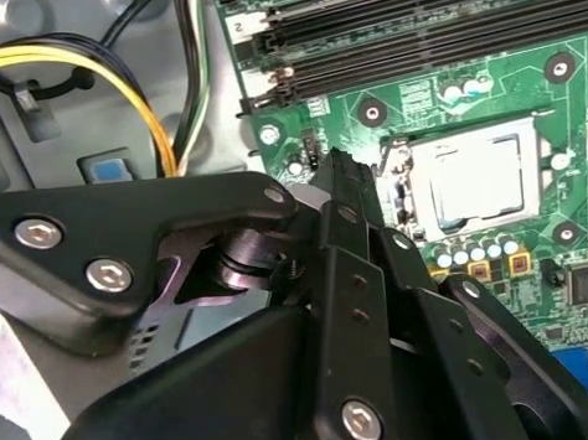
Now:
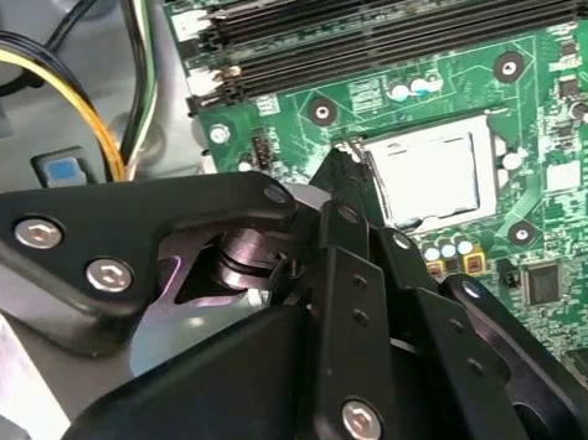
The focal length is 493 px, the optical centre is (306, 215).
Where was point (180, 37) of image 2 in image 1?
[234, 39]
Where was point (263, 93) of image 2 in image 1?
[315, 94]
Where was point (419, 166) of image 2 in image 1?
[468, 167]
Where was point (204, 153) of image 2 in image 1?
[251, 153]
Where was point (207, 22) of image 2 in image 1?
[266, 25]
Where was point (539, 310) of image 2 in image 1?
[580, 310]
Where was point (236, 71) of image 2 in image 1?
[289, 72]
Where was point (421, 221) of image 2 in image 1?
[465, 222]
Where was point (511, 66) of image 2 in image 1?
[562, 67]
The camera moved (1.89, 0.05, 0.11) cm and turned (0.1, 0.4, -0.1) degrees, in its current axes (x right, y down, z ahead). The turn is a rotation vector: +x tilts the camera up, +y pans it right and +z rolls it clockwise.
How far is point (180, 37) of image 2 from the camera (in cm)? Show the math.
Match in image 1: (234, 39)
Lens distortion: small
With the camera's turn undone = (234, 39) rotated by (-0.1, -0.4, 0.1) degrees = (231, 40)
Disparity in x = 231 - 180 = 51 px
Pixels from centre = 231 - 306 = -75 px
Depth = (focal length · move right - pixels from centre · move ahead) / disparity = (493 · 1.89 - (-75) · 0.11) / 51 = (931.77 - (-8.25)) / 51 = 940.02 / 51 = 18.4 cm
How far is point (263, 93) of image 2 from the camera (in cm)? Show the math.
Match in image 1: (315, 94)
Lens distortion: small
With the camera's turn undone = (315, 94) rotated by (-0.1, -0.4, 0.1) degrees = (312, 95)
Disparity in x = 312 - 263 = 49 px
Pixels from centre = 312 - 306 = 6 px
Depth = (focal length · move right - pixels from centre · move ahead) / disparity = (493 · 1.89 - 6 · 0.11) / 49 = (931.77 - 0.66) / 49 = 931.11 / 49 = 19.0 cm
